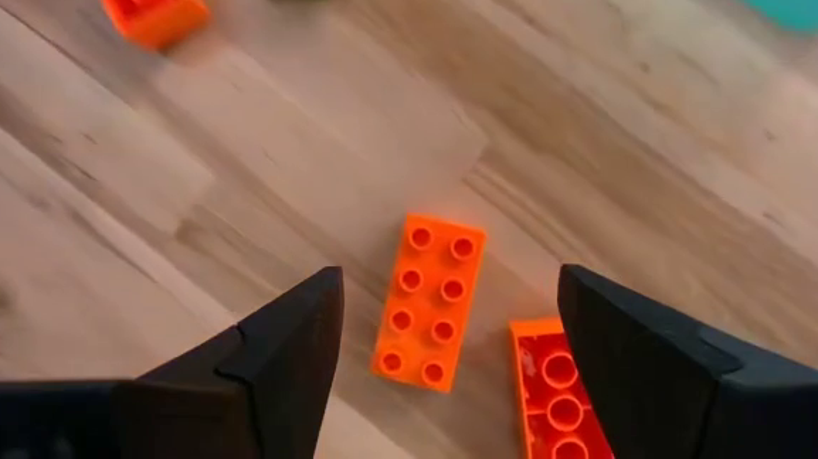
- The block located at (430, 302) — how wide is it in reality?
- Looks like 3.2 cm.
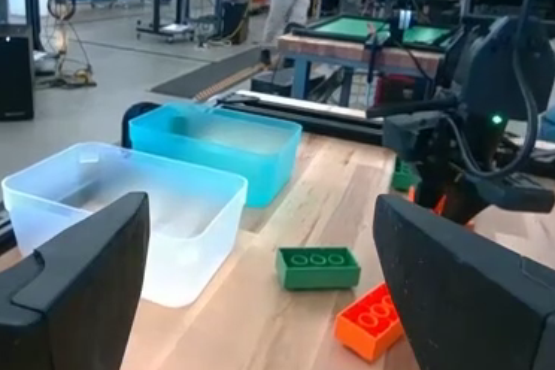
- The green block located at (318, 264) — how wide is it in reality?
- Looks like 3.6 cm.
